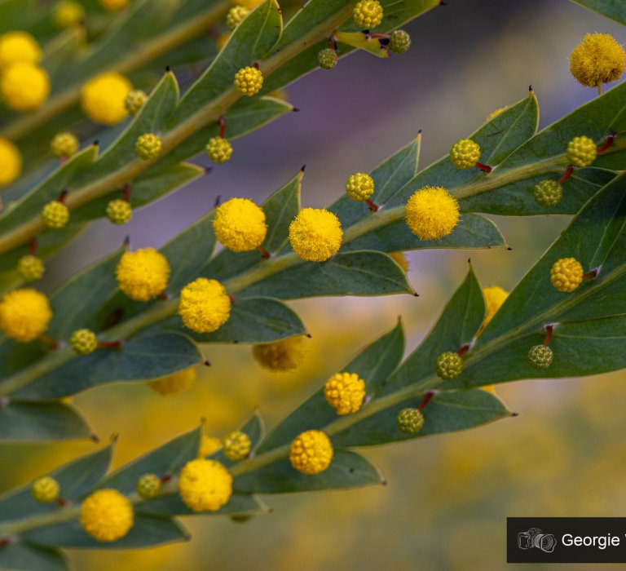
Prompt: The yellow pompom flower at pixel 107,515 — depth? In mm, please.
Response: roughly 142 millimetres

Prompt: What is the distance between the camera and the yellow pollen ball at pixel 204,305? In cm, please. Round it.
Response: roughly 13 centimetres

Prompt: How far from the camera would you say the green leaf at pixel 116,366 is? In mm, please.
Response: roughly 146 millimetres

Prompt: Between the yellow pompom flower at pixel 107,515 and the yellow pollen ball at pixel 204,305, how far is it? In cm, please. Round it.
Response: roughly 3 centimetres

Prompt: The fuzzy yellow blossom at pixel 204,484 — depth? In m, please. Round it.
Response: roughly 0.14 metres

